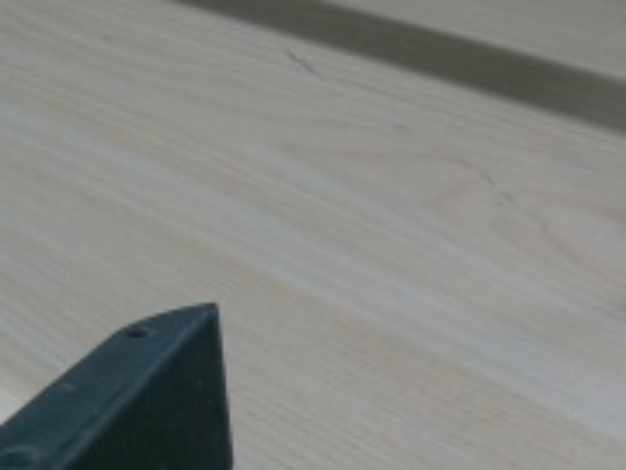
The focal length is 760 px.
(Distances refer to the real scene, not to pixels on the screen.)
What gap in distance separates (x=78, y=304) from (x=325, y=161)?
8.5cm

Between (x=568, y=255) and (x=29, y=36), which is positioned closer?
(x=568, y=255)

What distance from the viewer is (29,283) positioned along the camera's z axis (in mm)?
205

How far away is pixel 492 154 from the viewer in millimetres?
239

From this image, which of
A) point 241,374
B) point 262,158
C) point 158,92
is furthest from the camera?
point 158,92

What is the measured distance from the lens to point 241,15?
351 millimetres

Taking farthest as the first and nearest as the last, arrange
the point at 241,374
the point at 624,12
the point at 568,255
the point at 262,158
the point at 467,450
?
the point at 624,12 → the point at 262,158 → the point at 568,255 → the point at 241,374 → the point at 467,450

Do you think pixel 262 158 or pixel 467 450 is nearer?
pixel 467 450

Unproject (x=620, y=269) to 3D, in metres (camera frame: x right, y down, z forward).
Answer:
(0.080, 0.009, 0.186)

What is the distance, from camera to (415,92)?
28.0 cm

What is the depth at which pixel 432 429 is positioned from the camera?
0.15m

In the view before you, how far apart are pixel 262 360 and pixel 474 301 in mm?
52

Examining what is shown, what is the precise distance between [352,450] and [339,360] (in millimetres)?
26

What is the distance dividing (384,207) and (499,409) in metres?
0.08

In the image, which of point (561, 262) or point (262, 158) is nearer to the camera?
point (561, 262)

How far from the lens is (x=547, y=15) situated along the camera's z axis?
1.101 ft

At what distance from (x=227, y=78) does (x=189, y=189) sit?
0.08 meters

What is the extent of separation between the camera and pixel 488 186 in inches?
8.81

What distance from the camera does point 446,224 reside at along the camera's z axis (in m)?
0.21

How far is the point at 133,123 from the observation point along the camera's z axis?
0.27 meters

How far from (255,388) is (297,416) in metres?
0.01

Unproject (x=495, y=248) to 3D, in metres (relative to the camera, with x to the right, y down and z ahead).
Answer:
(0.049, 0.004, 0.199)

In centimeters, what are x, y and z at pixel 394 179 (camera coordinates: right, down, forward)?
(2.5, -1.7, 23.2)
